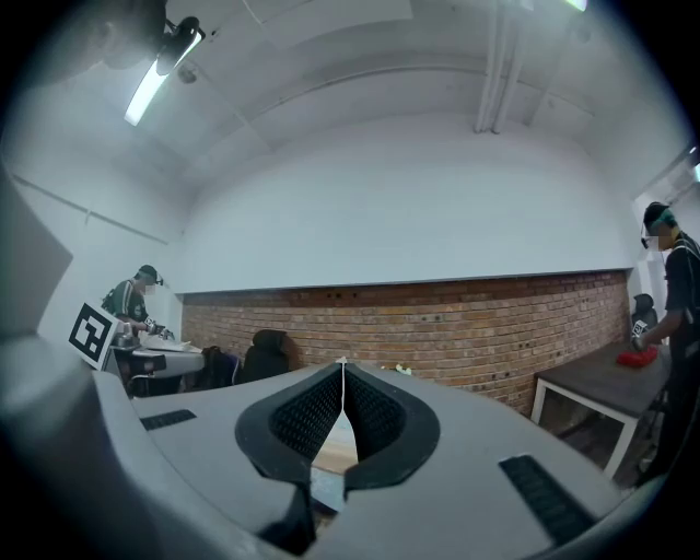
Has the point at (x=303, y=356) got more than 2.7 feet of space between it and the camera? True or false? True.
Compute the depth of the point at (x=398, y=331) in camera coordinates. 3.3 feet.
How far away does the point at (x=280, y=188) sit from the point where this was shot? 4.4 feet.
Which is more close to camera, the point at (x=247, y=281) or the point at (x=410, y=182)? The point at (x=410, y=182).
